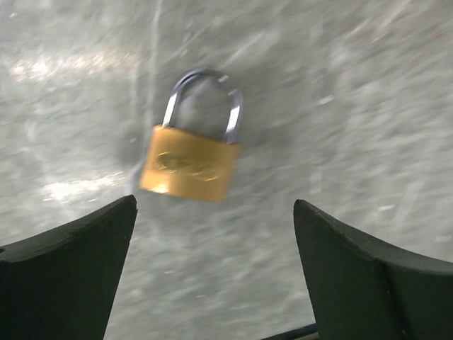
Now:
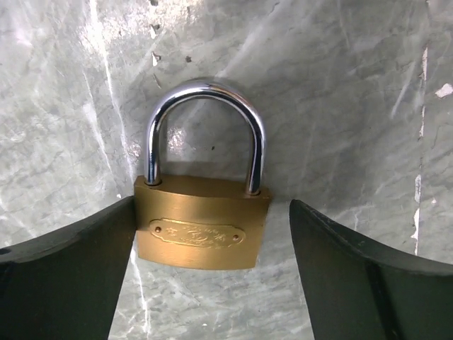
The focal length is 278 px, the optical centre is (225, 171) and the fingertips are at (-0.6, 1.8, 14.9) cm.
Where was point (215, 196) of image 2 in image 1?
[206, 139]
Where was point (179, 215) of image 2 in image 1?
[180, 150]
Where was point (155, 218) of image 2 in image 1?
[163, 152]
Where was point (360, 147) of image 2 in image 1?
[286, 126]
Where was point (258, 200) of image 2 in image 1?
[232, 146]
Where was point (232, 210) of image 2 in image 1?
[215, 151]
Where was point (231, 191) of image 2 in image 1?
[214, 140]
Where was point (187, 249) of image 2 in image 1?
[179, 179]
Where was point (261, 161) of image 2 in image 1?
[236, 124]
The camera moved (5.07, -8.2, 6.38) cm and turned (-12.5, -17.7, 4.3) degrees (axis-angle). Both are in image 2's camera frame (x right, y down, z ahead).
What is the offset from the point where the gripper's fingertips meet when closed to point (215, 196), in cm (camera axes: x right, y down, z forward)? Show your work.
In image 1: (206, 139)
Lens distortion: small
With the camera's turn undone = (206, 139) rotated by (12.5, 17.7, -4.3) degrees = (290, 71)
Disparity in y = 71 - 196 = -125 px
Pixels from centre = 71 - 171 = -100 px
Depth = (focal length * move down - pixels from centre * move ahead) / disparity = (278 * (-8.2) - (-100) * 6.38) / (-125) = (-2279.6 - (-638)) / (-125) = -1641.6 / (-125) = 13.1 cm
Right of the camera = (x - centre x) * depth / focal length = (215 - 225) * 13.1 / 278 = -0.5 cm
Down from the camera = (y - centre y) * depth / focal length = (196 - 171) * 13.1 / 278 = 1.2 cm
From the fingertips = (right, down, depth) - fingertips = (-0.5, 1.2, 13.1) - (-0.6, 1.8, 14.9) = (0.1, -0.6, -1.8) cm
If I closed now, would that point be between the fingertips? maybe
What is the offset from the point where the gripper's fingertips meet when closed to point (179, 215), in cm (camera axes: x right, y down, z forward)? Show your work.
In image 1: (180, 150)
Lens distortion: small
With the camera's turn undone = (180, 150) rotated by (12.5, 17.7, -4.3) degrees = (263, 87)
Disparity in y = 87 - 215 = -128 px
Pixels from centre = 87 - 171 = -84 px
Depth = (focal length * move down - pixels from centre * move ahead) / disparity = (278 * (-8.2) - (-84) * 6.38) / (-128) = (-2279.6 - (-535.92)) / (-128) = -1743.68 / (-128) = 13.6 cm
Right of the camera = (x - centre x) * depth / focal length = (179 - 225) * 13.6 / 278 = -2.3 cm
Down from the camera = (y - centre y) * depth / focal length = (215 - 171) * 13.6 / 278 = 2.2 cm
From the fingertips = (right, down, depth) - fingertips = (-2.3, 2.2, 13.6) - (-0.6, 1.8, 14.9) = (-1.7, 0.4, -1.3) cm
If I closed now, would that point be between the fingertips? yes
